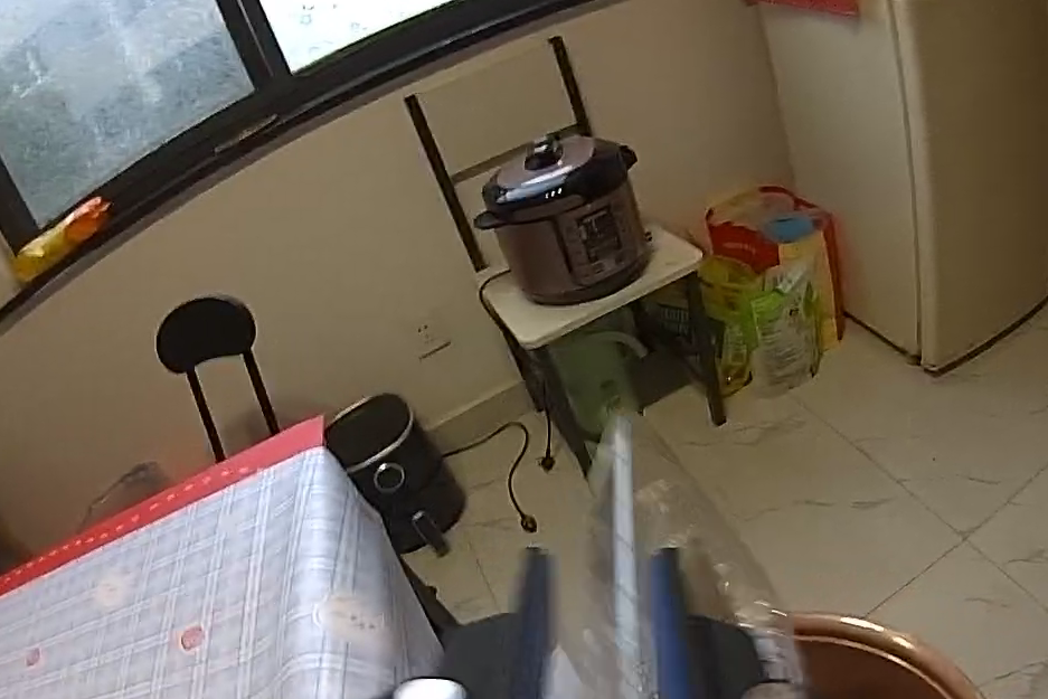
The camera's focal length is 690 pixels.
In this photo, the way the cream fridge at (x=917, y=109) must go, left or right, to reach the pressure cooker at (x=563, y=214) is left.
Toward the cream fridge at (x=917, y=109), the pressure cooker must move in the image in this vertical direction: up.
